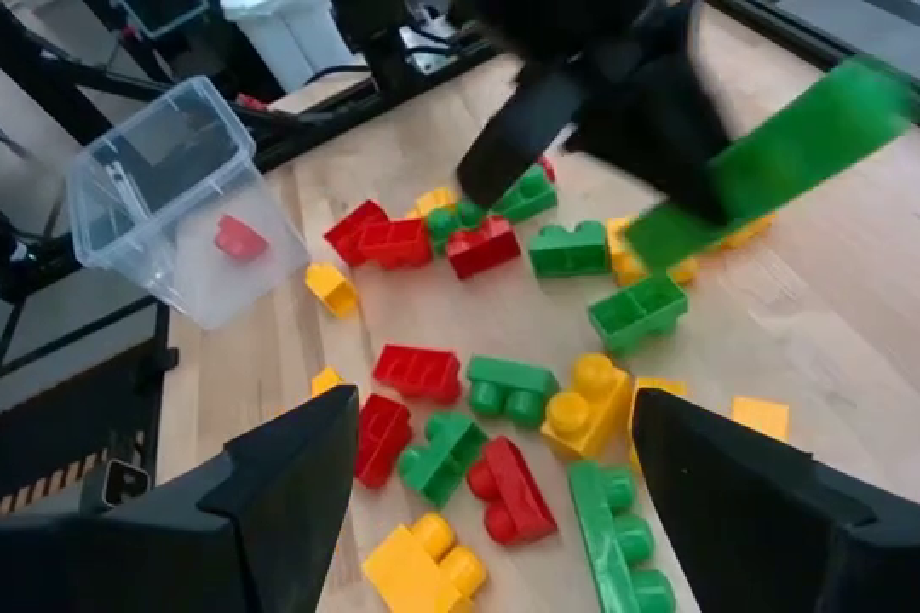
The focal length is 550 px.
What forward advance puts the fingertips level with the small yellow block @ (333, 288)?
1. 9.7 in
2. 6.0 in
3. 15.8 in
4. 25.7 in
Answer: 3. 15.8 in
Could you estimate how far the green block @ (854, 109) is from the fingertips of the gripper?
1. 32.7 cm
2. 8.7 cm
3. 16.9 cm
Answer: 3. 16.9 cm
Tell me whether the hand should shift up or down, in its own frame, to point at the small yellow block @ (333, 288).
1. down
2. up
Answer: 1. down
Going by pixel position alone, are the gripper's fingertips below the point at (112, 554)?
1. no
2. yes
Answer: 1. no
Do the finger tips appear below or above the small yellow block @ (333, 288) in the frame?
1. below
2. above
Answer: 1. below
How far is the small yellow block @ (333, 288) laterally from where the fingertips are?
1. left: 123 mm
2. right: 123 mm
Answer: 1. left: 123 mm
